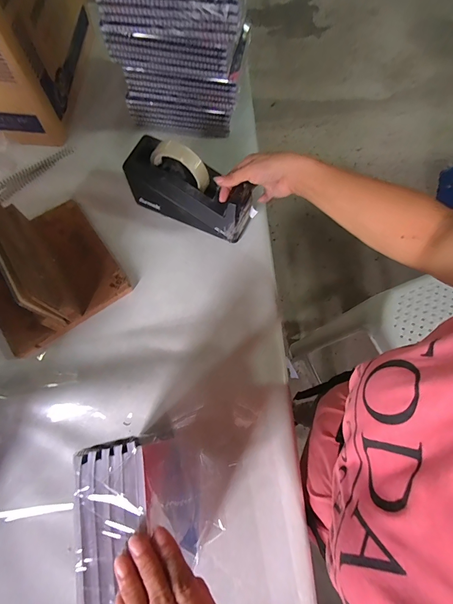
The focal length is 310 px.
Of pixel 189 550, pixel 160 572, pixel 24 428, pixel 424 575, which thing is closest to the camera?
pixel 424 575

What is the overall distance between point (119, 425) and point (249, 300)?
27.3 cm

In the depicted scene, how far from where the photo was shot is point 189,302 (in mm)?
512

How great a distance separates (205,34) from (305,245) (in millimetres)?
1006

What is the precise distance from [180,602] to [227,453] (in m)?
0.24

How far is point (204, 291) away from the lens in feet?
1.70

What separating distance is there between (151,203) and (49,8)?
0.36m

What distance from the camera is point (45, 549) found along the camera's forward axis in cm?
38.3

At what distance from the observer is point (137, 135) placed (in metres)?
0.64

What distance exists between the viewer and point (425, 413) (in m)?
0.21

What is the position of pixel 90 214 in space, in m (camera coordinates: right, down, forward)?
(-0.243, -0.154, 0.570)

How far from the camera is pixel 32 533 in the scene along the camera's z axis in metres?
0.39

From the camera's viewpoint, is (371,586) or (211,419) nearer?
(371,586)

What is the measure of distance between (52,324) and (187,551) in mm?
358

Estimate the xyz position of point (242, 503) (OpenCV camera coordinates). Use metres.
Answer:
(0.021, 0.272, 0.402)

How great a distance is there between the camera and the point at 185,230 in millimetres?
557

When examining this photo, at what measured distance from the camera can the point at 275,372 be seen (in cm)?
47.7

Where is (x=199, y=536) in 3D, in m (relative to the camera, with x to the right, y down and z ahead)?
(-0.035, 0.301, 0.378)

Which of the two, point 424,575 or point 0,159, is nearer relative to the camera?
point 424,575

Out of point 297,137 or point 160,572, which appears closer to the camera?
point 160,572

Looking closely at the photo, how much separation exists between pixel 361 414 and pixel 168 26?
569 millimetres

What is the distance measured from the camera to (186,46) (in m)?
0.50

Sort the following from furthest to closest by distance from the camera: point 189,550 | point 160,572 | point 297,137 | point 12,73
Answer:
1. point 297,137
2. point 12,73
3. point 189,550
4. point 160,572
